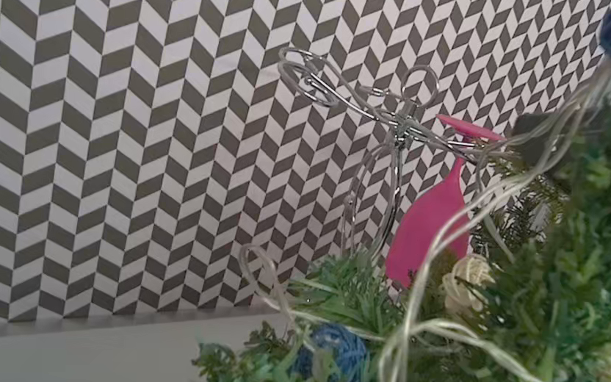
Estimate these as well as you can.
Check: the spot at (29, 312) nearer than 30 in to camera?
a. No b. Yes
b.
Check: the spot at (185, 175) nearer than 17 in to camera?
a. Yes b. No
b.
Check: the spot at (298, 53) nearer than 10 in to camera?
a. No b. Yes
a.
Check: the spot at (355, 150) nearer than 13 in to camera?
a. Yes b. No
b.
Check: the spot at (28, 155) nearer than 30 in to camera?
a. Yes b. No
a.
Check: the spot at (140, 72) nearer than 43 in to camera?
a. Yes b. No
a.
